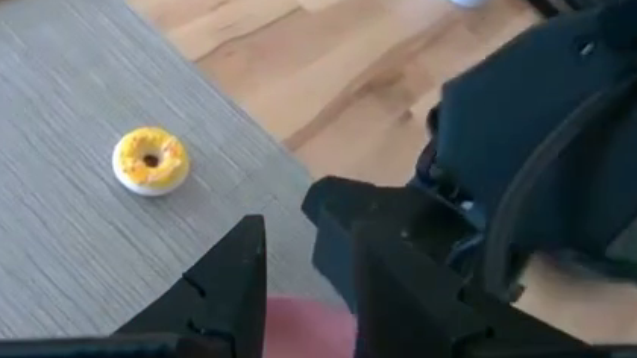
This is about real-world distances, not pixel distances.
Question: If I drew a straight line from point column 141, row 67 to point column 181, row 190, how long would it be? Round it. Answer in a sentence.
Answer: In the real scene, point column 141, row 67 and point column 181, row 190 are separated by 11 cm, point to point.

Question: If I drew a straight line from point column 9, row 241 to point column 431, row 325, how long would it be? Round it. Answer in a sentence.
Answer: In the real scene, point column 9, row 241 and point column 431, row 325 are separated by 29 cm, point to point.

Question: If I drew a straight line from point column 88, row 260 to point column 275, row 269, how long would it be? Round it. Answer in a sentence.
Answer: In the real scene, point column 88, row 260 and point column 275, row 269 are separated by 12 cm, point to point.

Question: Which is more close to camera, point column 141, row 67 or point column 9, row 241? Answer in a sentence.
Answer: Of point column 141, row 67 and point column 9, row 241, nearest the camera position is point column 9, row 241.

Question: How far away does point column 431, row 325 sit from the point where this was shot? Round it. Answer in a sentence.
Answer: The camera's distance to point column 431, row 325 comes out to 7 cm.

